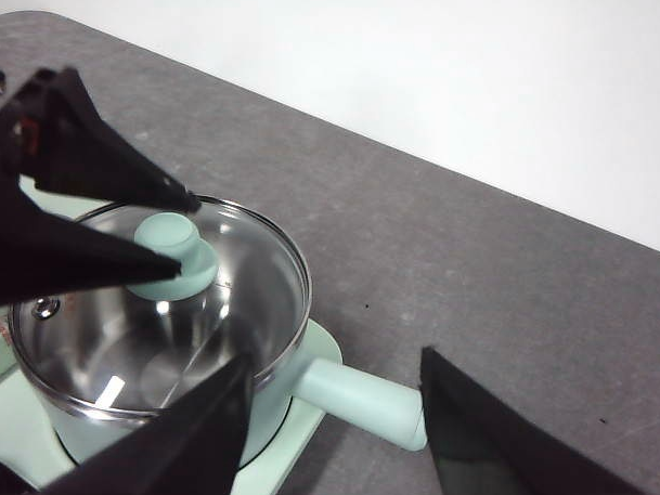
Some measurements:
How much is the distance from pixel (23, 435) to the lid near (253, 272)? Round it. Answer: 17 centimetres
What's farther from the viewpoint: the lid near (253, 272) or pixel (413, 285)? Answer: pixel (413, 285)
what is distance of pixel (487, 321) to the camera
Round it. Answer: 49 centimetres
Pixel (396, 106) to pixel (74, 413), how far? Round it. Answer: 58 centimetres
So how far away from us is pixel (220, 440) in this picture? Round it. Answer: 10 centimetres
